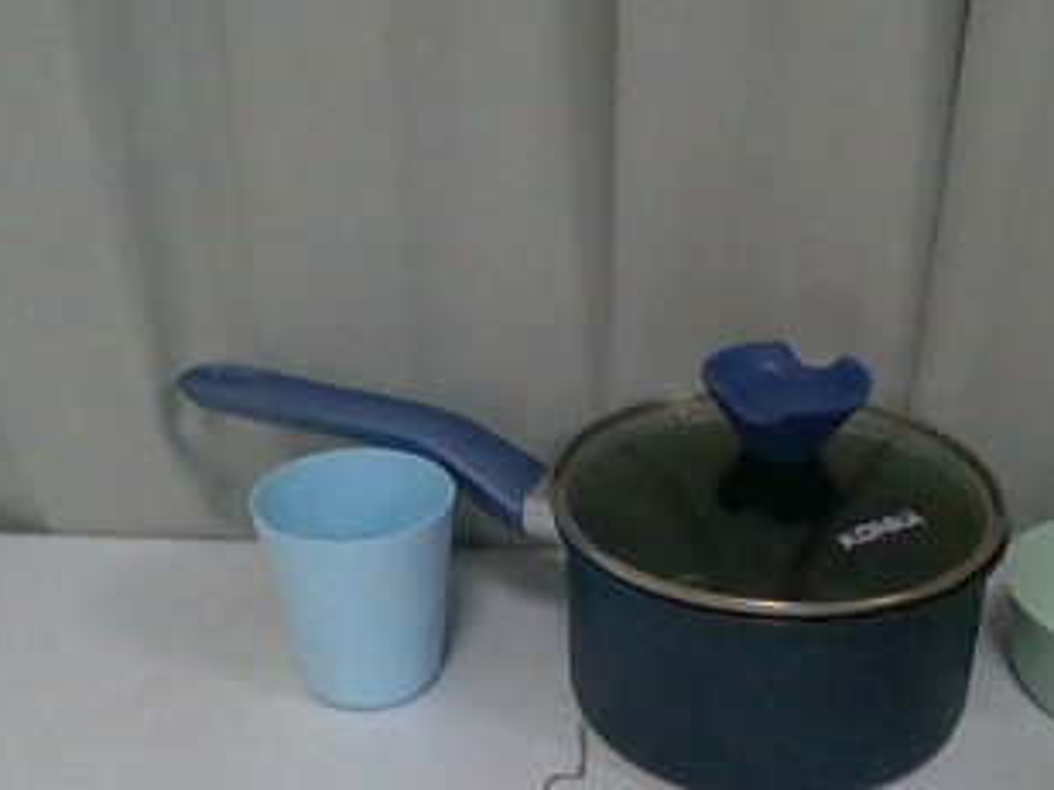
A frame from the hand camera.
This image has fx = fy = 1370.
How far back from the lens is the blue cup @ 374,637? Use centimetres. about 51.9 cm
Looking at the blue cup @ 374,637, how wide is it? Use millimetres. about 63 mm
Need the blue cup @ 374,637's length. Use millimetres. about 102 mm
